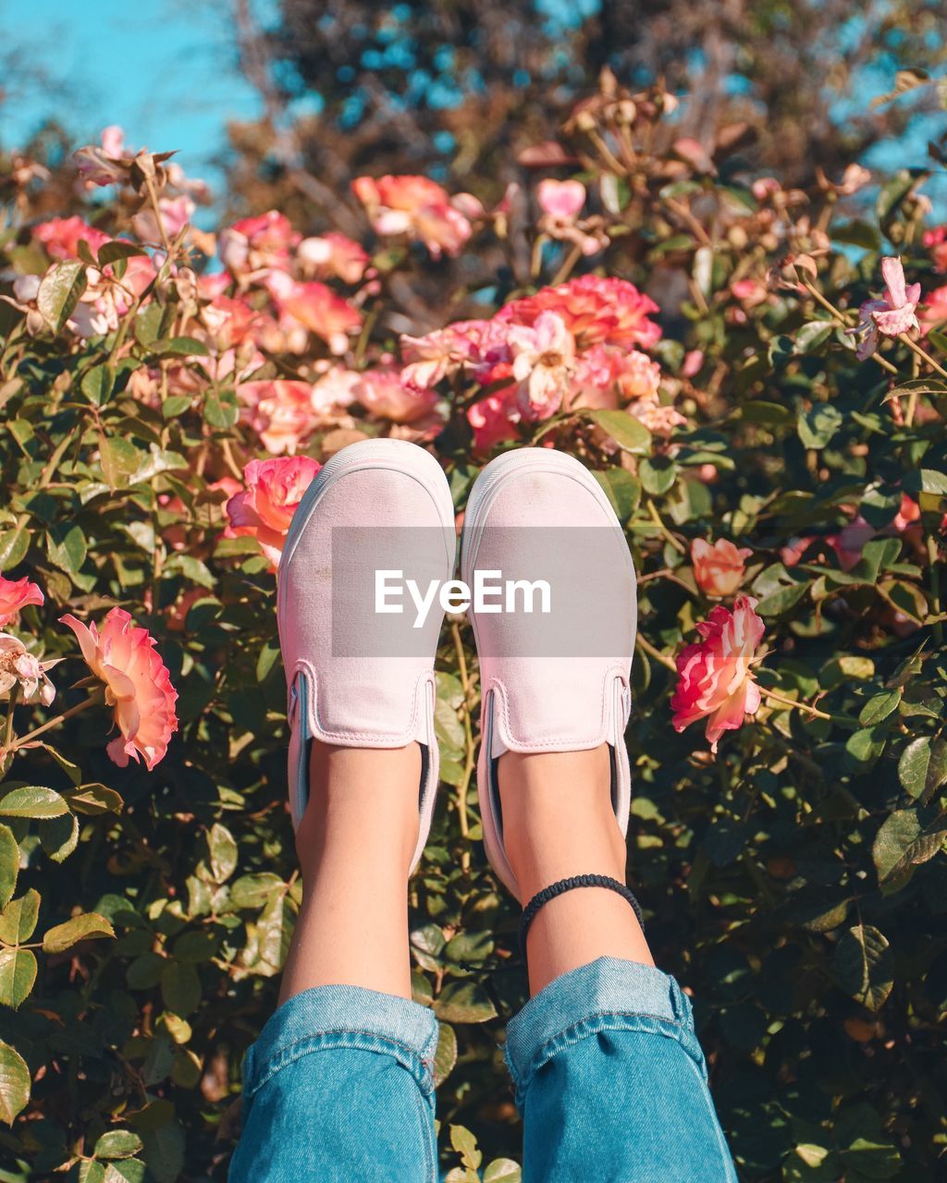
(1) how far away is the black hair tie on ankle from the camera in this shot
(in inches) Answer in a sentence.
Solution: The black hair tie on ankle is at a depth of 37.3 inches.
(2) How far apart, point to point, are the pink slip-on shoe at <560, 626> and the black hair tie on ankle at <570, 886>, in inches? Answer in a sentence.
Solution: Taking depth into account, the pink slip-on shoe at <560, 626> and the black hair tie on ankle at <570, 886> are 8.1 inches apart.
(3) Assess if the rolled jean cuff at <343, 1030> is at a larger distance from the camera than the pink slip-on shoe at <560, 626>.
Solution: no
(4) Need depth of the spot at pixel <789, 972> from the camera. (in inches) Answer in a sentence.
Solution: Judging by eye, the spot at pixel <789, 972> is 37.1 inches from the camera.
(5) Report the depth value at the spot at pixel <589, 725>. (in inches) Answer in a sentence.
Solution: Looking through the camera, the spot at pixel <589, 725> is about 41.0 inches away.
